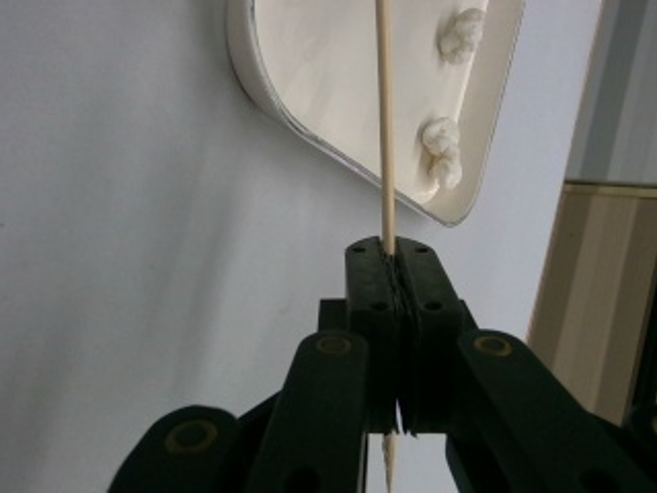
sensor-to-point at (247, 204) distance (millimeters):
132
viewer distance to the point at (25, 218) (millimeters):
91
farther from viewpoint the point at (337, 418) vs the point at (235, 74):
point at (235, 74)
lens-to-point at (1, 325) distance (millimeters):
90
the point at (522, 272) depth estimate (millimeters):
348
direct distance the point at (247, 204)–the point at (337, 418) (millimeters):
88
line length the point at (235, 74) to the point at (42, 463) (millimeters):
104
